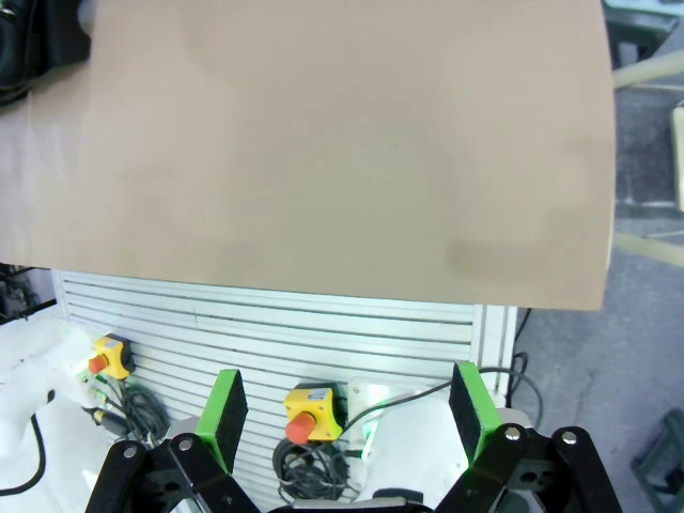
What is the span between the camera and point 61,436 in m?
0.885

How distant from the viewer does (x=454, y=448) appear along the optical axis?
47.0cm

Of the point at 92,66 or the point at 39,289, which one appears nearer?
the point at 92,66

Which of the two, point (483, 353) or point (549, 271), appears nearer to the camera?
point (549, 271)

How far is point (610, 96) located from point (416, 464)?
18.16 inches

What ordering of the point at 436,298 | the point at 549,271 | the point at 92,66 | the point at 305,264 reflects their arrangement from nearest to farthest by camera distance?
the point at 549,271 < the point at 436,298 < the point at 305,264 < the point at 92,66

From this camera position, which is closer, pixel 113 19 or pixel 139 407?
pixel 113 19

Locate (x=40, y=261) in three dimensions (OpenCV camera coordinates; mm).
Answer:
(-603, -4, 610)

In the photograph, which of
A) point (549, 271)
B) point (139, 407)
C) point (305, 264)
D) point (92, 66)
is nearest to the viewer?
point (549, 271)

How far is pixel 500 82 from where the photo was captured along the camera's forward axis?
0.311 meters

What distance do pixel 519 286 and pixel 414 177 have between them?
0.487 ft

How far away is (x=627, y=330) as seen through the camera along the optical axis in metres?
1.080

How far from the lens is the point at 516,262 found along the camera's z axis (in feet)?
1.143

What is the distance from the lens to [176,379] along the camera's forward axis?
74.1cm

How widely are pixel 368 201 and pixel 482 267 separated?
5.11 inches

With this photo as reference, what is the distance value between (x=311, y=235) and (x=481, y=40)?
10.34 inches

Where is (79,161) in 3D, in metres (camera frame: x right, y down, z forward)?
(-0.416, -0.161, 0.503)

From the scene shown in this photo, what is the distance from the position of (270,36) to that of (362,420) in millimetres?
555

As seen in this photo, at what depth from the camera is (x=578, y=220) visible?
31.9 cm

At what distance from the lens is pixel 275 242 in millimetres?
424

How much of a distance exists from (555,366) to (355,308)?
1.007 metres

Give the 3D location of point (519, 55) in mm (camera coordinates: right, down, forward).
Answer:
(164, -193, 297)

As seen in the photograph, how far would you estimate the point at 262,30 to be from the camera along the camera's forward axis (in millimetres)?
365
